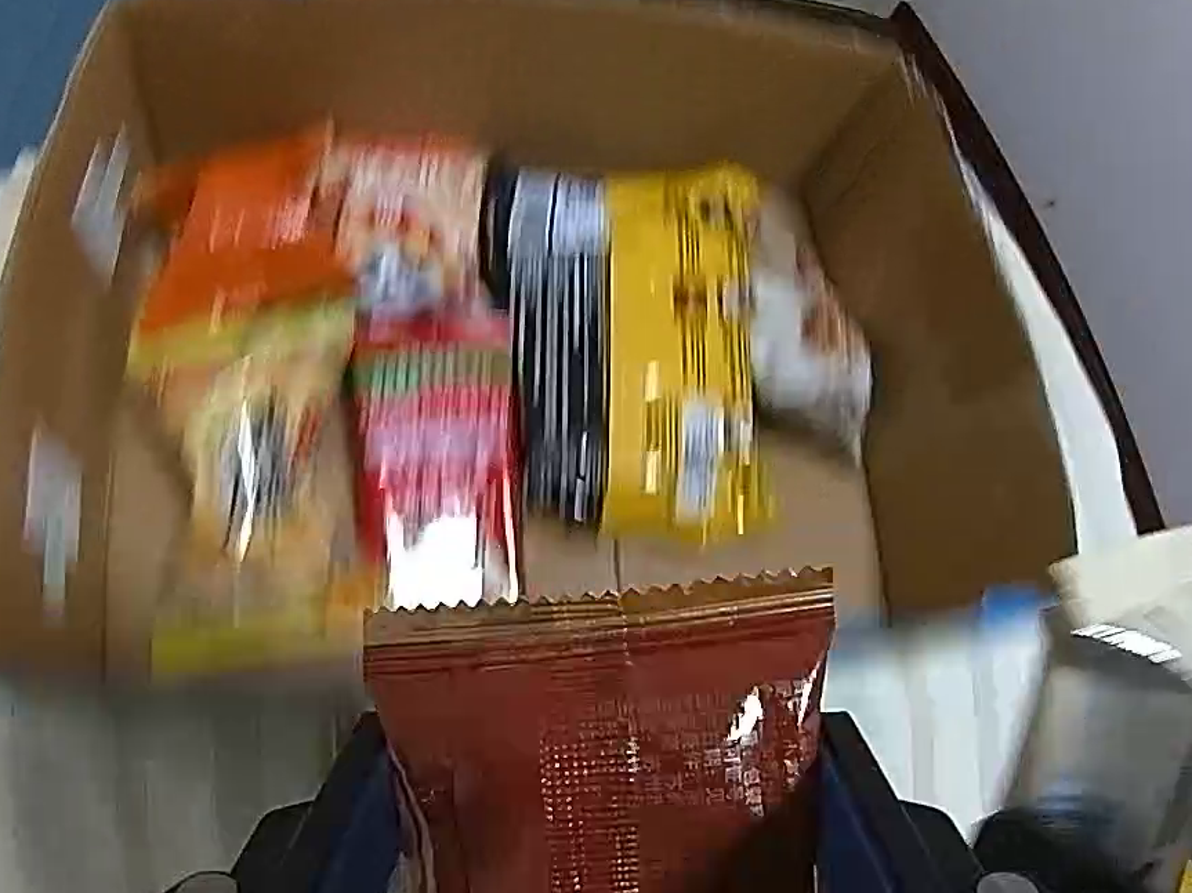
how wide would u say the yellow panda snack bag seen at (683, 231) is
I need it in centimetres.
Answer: It measures about 5.5 centimetres.
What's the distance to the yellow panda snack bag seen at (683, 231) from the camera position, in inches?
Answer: It's 13.3 inches away.
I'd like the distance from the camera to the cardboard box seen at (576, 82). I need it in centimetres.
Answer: 32.5 centimetres.
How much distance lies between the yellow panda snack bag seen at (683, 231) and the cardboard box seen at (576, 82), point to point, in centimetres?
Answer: Around 7.9 centimetres.
